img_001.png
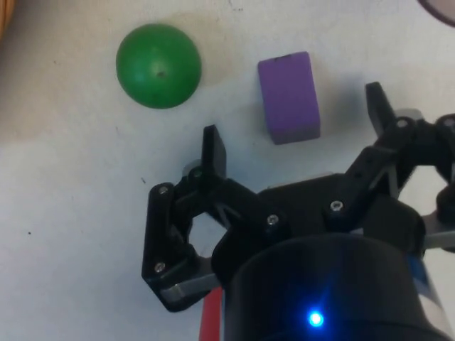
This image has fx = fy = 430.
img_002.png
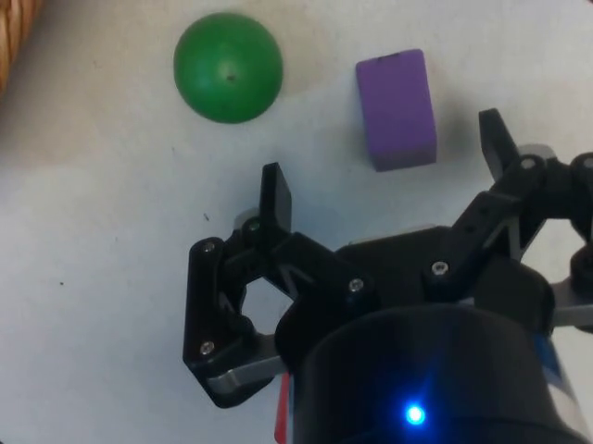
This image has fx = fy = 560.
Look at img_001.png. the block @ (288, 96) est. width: 1in
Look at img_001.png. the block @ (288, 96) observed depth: 9in
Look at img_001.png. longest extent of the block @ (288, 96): 2in
